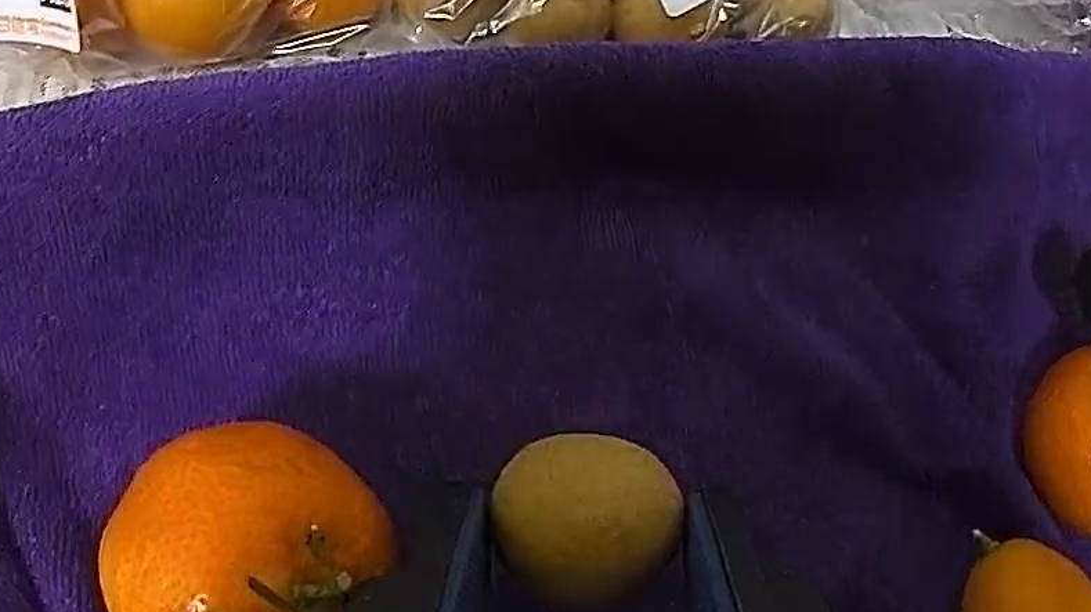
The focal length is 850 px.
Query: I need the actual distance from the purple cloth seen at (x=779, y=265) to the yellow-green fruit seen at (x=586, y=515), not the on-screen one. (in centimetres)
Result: My estimate is 7.9 cm.
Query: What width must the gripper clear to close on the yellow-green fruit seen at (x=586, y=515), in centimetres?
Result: Best guess: 2.5 cm.
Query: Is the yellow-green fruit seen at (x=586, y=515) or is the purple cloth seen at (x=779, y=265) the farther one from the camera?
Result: The purple cloth is further away.
